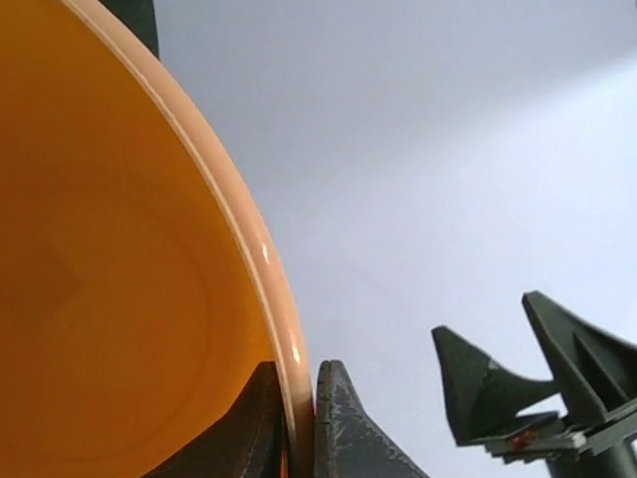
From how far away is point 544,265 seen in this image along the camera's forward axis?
756mm

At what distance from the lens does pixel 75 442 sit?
0.196m

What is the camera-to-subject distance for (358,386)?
670mm

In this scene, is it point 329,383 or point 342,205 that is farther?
point 342,205

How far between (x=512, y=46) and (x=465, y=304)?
0.310 metres

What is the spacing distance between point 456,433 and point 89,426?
11.47 inches

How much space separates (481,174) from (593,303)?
229 millimetres

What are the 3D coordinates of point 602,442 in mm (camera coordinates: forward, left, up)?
(353, -165, -118)

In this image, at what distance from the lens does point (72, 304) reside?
0.201 m

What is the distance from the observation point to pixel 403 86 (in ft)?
2.283

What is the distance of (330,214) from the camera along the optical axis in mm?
665

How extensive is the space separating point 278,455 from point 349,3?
2.120ft

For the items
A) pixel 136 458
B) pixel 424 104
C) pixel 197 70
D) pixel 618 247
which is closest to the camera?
pixel 136 458

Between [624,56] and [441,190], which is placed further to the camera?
[624,56]

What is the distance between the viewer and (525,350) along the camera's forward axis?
744 mm

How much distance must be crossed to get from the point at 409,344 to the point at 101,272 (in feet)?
1.739

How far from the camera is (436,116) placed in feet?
2.324

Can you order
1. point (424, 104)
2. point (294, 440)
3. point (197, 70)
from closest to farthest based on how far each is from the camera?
point (294, 440), point (197, 70), point (424, 104)

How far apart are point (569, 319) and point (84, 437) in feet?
0.890

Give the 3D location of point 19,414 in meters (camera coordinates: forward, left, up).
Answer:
(0.200, 0.095, -0.056)

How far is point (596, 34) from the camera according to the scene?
78.6cm

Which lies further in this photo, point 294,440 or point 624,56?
point 624,56

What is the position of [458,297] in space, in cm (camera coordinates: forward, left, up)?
(71.3, -16.0, -6.7)
